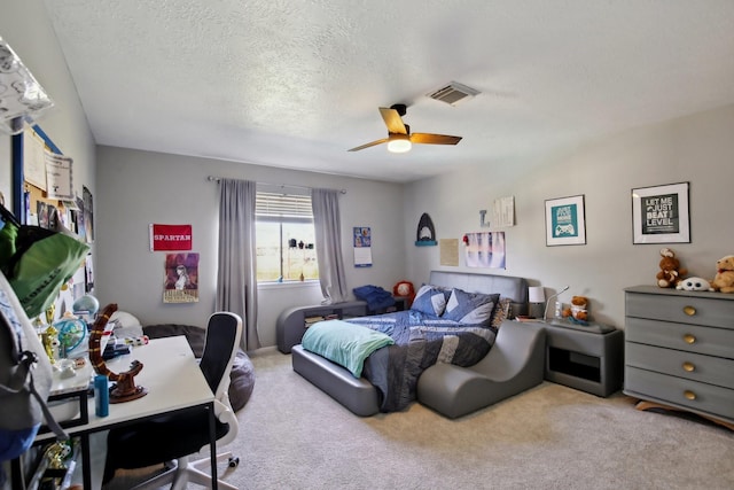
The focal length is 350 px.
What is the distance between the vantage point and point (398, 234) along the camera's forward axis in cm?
582

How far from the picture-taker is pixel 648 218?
10.4 ft

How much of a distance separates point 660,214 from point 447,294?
2274mm

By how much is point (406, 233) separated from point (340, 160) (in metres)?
2.00

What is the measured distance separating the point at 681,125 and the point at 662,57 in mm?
1345

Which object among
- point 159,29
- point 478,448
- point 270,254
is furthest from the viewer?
point 270,254

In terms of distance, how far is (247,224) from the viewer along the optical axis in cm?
438

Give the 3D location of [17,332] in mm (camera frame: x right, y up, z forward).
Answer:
(-657, -164, 666)

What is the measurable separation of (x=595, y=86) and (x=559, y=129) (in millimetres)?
897

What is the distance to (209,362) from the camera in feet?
6.89

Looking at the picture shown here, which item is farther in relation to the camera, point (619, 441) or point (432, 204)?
point (432, 204)

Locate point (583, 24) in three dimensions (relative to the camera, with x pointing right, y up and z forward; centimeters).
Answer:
(107, 109, 175)

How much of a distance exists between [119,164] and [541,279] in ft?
15.7

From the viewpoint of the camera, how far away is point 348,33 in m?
1.81

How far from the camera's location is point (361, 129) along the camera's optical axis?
10.6 feet

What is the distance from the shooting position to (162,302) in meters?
3.96

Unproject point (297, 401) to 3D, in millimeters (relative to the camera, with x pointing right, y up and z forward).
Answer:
(-608, -1368, 3100)

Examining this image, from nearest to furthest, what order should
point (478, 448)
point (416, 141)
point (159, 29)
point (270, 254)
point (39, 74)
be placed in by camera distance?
point (39, 74) → point (159, 29) → point (478, 448) → point (416, 141) → point (270, 254)

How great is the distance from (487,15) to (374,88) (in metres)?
0.91

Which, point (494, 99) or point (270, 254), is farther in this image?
point (270, 254)

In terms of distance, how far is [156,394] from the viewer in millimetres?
1496

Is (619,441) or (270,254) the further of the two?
(270,254)

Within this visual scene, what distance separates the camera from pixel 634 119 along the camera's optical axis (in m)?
3.04
